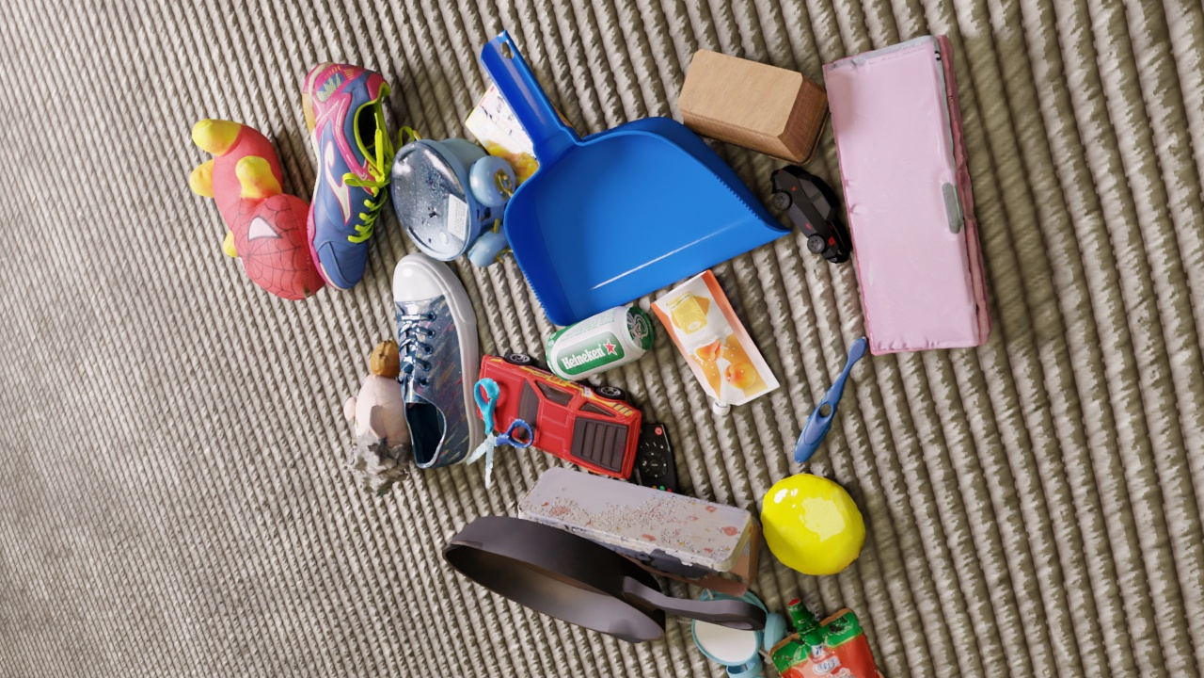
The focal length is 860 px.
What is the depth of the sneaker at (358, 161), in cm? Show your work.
Edges: (345, 63), (353, 286)
True span parallel to the image plane ≈ 22.8 cm
Span in the image = √((353 - 345)² + (286 - 63)²) = 223 px
Distance = focal length · true span / span in the image = 860 · 22.8 / 223 = 87.9 cm
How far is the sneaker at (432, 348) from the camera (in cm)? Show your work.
Edges: (428, 256), (442, 467)
True span parallel to the image plane ≈ 22.4 cm
Span in the image = √((442 - 428)² + (467 - 256)²) = 211 px
Distance = focal length · true span / span in the image = 860 · 22.4 / 211 = 91.3 cm
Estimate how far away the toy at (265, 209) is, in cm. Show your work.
Edges: (208, 118), (302, 298)
True span parallel to the image plane ≈ 22.7 cm
Span in the image = √((302 - 208)² + (298 - 118)²) = 203 px
Distance = focal length · true span / span in the image = 860 · 22.7 / 203 = 96.2 cm
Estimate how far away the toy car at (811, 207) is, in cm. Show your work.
Edges: (776, 170), (848, 259)
True span parallel to the image plane ≈ 9.1 cm
Span in the image = √((848 - 776)² + (259 - 170)²) = 114 px
Distance = focal length · true span / span in the image = 860 · 9.1 / 114 = 68.6 cm
